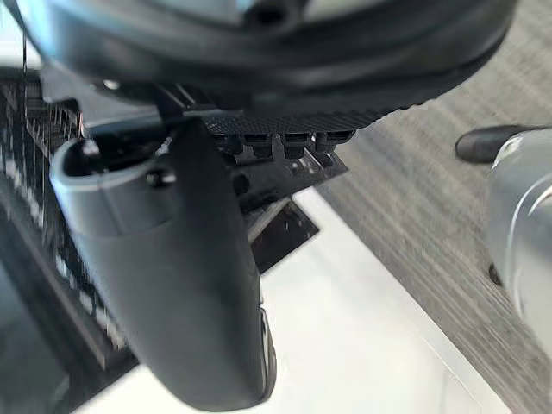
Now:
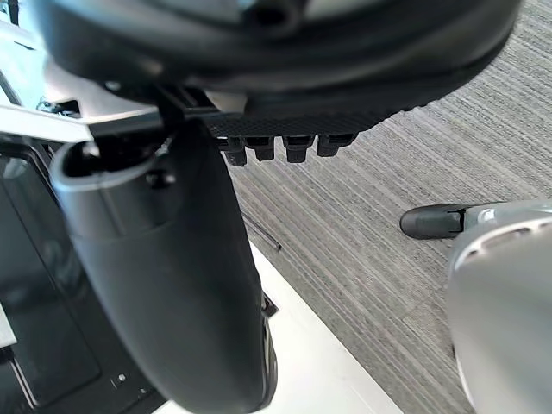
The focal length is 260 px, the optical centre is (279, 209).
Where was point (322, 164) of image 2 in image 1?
hidden
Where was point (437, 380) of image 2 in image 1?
[468, 294]
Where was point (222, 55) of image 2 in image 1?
on the gripper
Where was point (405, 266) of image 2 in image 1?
[454, 191]
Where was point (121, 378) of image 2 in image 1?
hidden
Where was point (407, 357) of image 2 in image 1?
[441, 274]
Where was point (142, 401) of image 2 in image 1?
hidden
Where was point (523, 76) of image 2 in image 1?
out of view
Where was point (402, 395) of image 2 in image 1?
[431, 304]
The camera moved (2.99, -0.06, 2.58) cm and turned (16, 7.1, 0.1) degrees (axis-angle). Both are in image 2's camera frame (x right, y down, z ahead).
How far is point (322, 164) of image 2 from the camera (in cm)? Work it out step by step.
In image 1: hidden, so can't triangulate
Depth ≈ 65.0 cm
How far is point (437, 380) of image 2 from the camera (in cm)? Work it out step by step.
In image 1: (468, 294)
Lens distortion: small
Without the rotation = (468, 294) rotated by (-16, -7.1, -0.1) degrees = (444, 373)
Disparity in x = 444 - 437 = 7 px, too small to triangulate
Depth ≈ 54.4 cm
